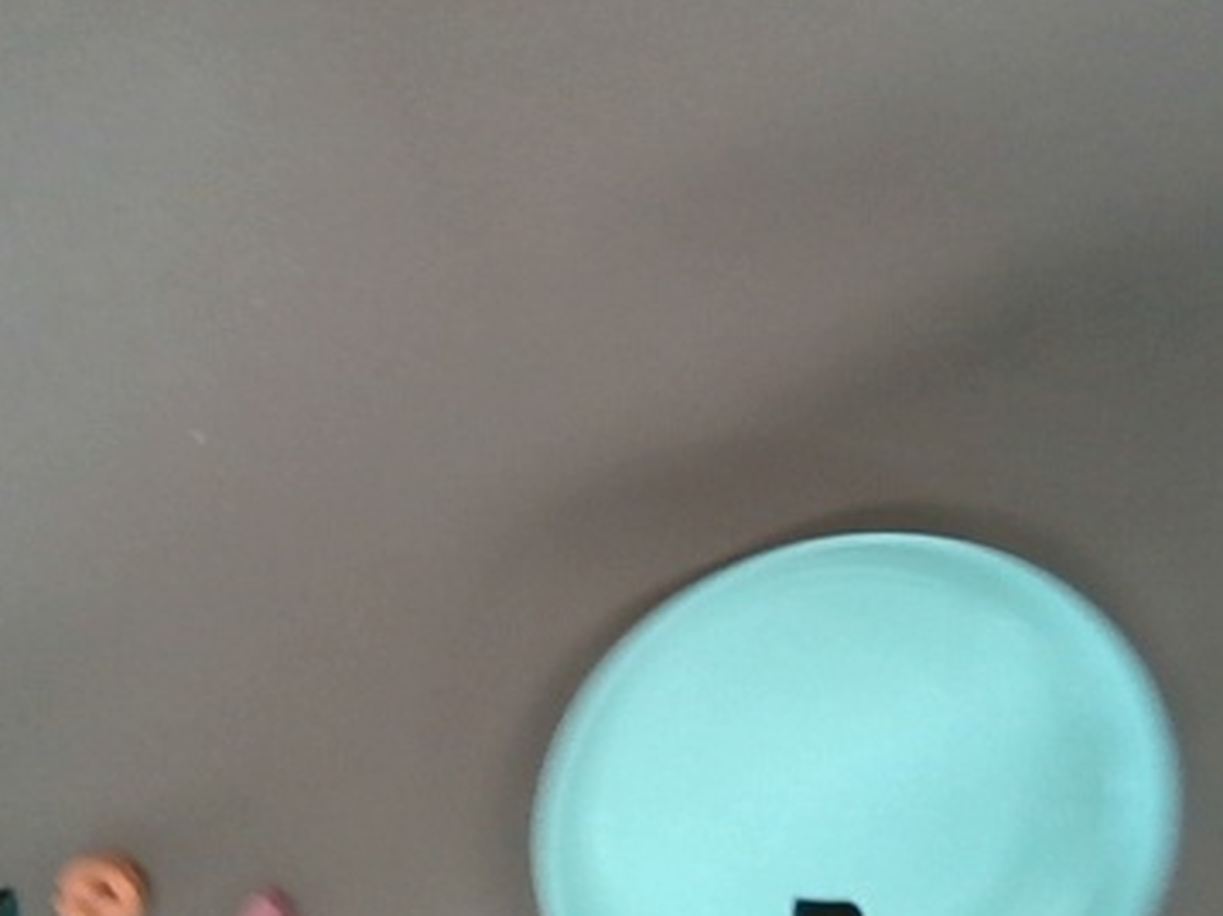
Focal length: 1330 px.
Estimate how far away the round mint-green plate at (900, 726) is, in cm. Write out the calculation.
Physical span ≈ 20.0 cm
Opposite edges: (538, 881), (1169, 744)
Span in the image = √((1169 - 538)² + (881 - 744)²) = 646 px
Distance from the camera = focal length × physical span / span in the image = 1330 × 20.0 / 646 = 41.2 cm
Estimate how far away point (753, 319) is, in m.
0.398
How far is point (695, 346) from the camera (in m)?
0.399
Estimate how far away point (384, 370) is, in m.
0.400
